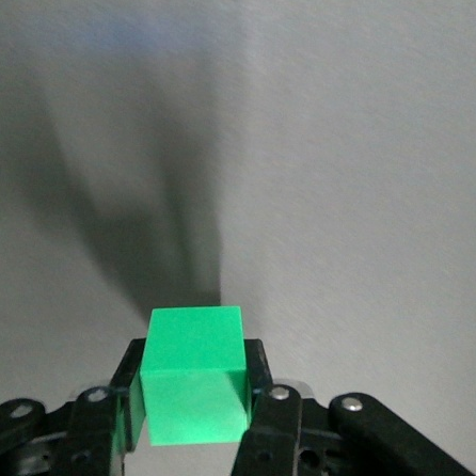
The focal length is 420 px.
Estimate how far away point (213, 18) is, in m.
0.134
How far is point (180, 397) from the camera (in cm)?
13.6
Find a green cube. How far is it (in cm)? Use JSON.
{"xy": [193, 376], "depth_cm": 13.4}
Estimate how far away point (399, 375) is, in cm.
21.3
